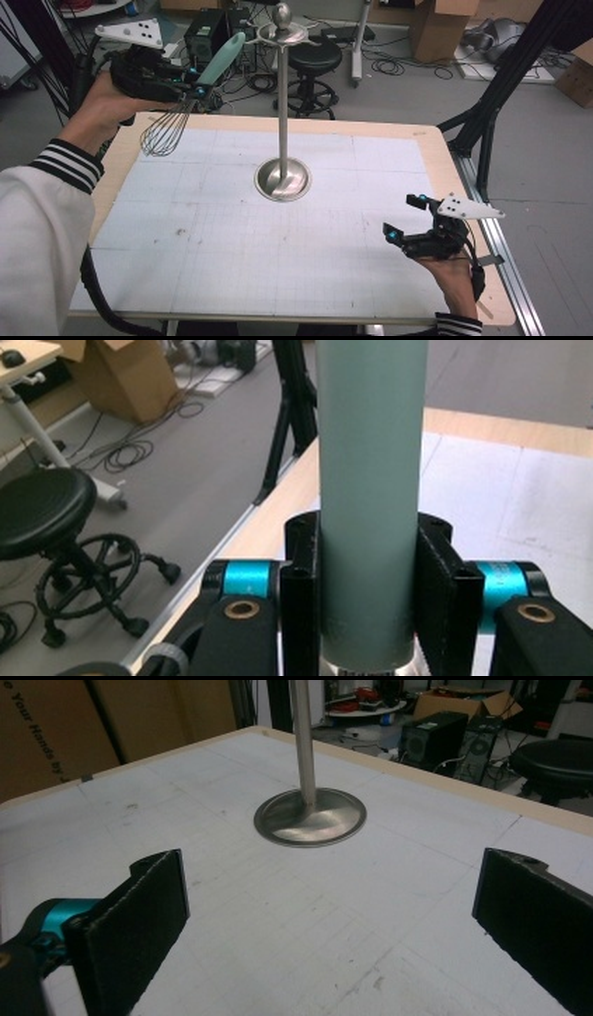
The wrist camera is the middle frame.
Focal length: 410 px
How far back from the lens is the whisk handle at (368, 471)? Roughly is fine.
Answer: 0.08 meters.
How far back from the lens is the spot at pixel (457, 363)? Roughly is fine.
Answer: 2.11 meters.
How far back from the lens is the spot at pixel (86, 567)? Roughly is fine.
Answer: 1.26 meters.
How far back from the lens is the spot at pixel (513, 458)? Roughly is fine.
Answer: 0.59 meters.
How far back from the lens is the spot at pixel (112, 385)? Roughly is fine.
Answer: 2.06 meters.
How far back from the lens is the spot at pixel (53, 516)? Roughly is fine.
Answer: 1.03 meters.
